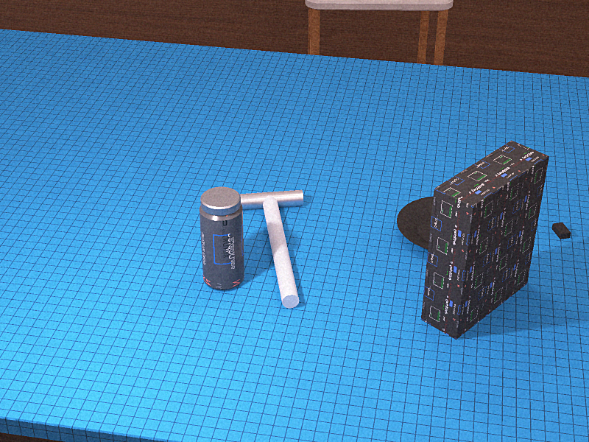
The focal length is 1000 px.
The camera depth at the jar seen at (221, 238) is 1.4 metres.
The extra depth of the block seen at (561, 230) over the box seen at (482, 237) is 0.3 metres.
From the lens, the hammer seen at (277, 236) is about 1.6 metres away.
